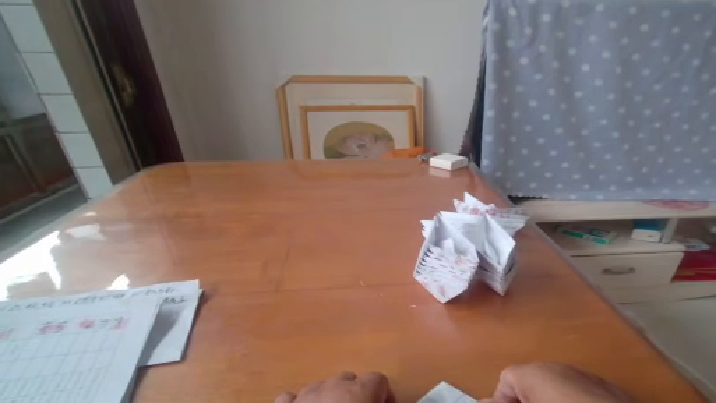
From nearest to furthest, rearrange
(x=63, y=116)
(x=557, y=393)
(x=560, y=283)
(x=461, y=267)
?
(x=557, y=393), (x=461, y=267), (x=560, y=283), (x=63, y=116)

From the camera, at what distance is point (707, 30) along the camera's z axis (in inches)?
49.18

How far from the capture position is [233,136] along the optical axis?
1.641m

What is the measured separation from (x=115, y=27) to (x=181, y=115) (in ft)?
1.306

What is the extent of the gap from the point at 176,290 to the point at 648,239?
1635 mm

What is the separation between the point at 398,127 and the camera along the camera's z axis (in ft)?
5.203

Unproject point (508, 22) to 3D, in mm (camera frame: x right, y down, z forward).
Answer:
(415, -642, 1219)

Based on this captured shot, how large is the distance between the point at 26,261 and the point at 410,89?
252.5 cm

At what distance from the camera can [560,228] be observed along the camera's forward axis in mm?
1513

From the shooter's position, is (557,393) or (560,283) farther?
(560,283)

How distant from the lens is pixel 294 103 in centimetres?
158.4

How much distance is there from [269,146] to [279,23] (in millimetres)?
513

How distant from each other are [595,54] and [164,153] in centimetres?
138.1

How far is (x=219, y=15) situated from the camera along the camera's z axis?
5.081 ft

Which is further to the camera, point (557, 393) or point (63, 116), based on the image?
point (63, 116)

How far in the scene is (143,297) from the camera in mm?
536

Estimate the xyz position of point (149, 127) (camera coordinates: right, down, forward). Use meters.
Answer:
(-0.597, -0.280, 1.423)

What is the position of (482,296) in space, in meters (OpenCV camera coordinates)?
(0.155, 0.156, 0.524)

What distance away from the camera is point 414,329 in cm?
46.2

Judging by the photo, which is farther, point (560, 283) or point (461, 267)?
point (560, 283)

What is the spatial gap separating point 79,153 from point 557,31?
4.850 feet

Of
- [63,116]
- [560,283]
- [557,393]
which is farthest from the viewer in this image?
[63,116]

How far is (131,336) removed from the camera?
468mm
